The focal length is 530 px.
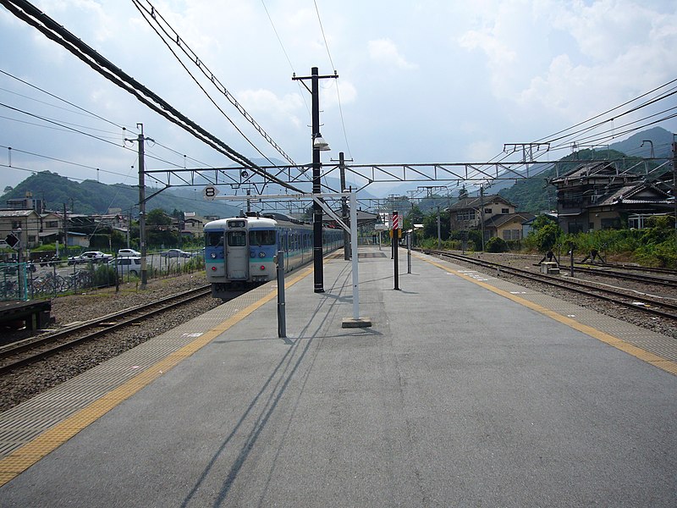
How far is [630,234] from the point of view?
3012 cm

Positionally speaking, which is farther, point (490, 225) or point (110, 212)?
point (110, 212)

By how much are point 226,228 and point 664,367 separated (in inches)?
527

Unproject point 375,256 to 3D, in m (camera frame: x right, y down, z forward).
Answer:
(2.37, 0.14, 34.28)

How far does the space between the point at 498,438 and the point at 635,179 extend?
48.5m

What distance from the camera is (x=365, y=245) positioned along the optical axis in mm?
67188

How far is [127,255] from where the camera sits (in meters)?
37.5

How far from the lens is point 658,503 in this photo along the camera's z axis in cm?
314

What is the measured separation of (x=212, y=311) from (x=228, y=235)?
6.08m

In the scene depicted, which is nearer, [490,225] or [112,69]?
[112,69]

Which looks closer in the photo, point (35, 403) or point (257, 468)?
point (257, 468)

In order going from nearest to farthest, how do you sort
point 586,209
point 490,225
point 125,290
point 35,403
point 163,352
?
point 35,403 < point 163,352 < point 125,290 < point 586,209 < point 490,225

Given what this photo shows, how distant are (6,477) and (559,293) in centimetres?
1357

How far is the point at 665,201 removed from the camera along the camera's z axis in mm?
40938

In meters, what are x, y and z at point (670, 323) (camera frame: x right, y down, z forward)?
(6.07, 1.26, 9.71)

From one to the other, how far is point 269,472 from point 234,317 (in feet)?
22.0

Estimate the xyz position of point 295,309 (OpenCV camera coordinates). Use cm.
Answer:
(-89, 115, 1107)

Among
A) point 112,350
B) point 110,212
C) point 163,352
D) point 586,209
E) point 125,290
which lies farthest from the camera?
point 110,212

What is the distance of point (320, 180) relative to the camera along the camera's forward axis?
44.6ft

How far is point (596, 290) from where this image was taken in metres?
15.2

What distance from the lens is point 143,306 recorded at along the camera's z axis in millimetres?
14938

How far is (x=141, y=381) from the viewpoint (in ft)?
19.9

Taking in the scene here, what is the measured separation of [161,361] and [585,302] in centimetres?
989
